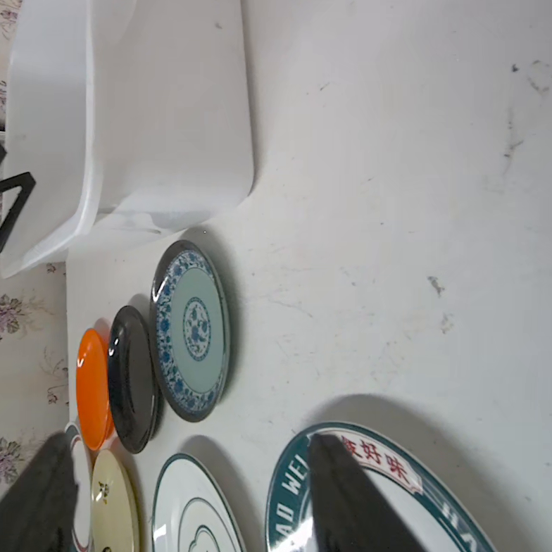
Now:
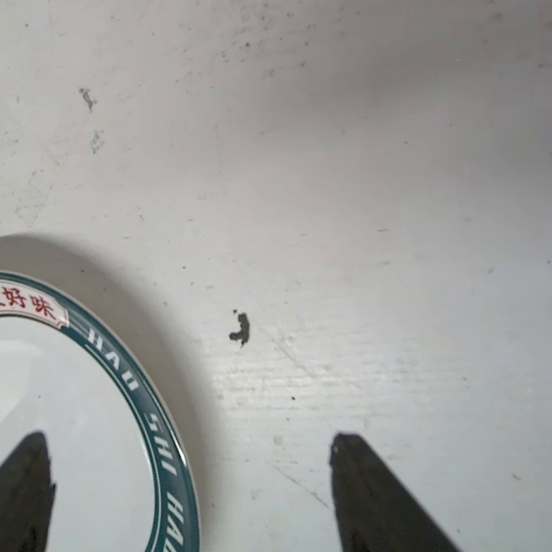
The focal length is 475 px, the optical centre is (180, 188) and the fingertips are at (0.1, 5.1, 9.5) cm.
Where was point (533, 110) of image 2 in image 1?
out of view
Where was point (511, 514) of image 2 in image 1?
out of view
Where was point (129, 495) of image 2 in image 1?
out of view
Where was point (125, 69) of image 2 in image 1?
[471, 262]
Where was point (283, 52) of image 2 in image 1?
out of view
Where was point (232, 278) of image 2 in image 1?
out of view
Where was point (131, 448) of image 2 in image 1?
out of view
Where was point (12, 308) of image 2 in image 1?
[368, 462]
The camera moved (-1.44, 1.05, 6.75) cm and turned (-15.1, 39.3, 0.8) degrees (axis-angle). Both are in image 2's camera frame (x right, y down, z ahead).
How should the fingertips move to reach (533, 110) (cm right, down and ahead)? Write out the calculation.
Same point in image 1: out of view, so can't triangulate
Estimated depth: about 14.3 cm
Right of the camera: about 10.6 cm
Down from the camera: about -2.2 cm
From the fingertips = (right, down, depth) - fingertips = (10.6, -2.2, 14.3) - (0.1, 5.1, 9.5) = (10.5, -7.3, 4.8) cm
Is that point where the fingertips would close? no
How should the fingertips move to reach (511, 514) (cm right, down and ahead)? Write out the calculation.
Same point in image 1: out of view, so can't triangulate
Estimated depth: about 15.9 cm
Right of the camera: about 11.1 cm
Down from the camera: about 10.2 cm
From the fingertips = (right, down, depth) - fingertips = (11.1, 10.2, 15.9) - (0.1, 5.1, 9.5) = (11.0, 5.1, 6.4) cm
Is that point where the fingertips would close? no
